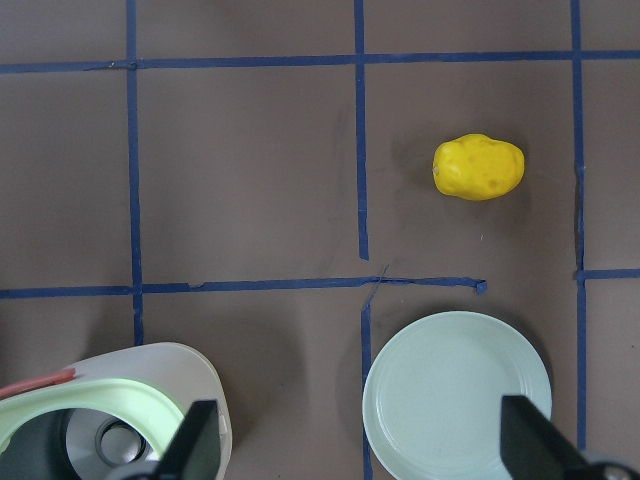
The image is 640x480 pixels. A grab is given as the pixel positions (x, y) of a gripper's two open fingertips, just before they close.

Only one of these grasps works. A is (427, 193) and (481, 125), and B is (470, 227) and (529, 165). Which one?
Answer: A

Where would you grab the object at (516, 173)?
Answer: [[466, 209], [482, 129]]

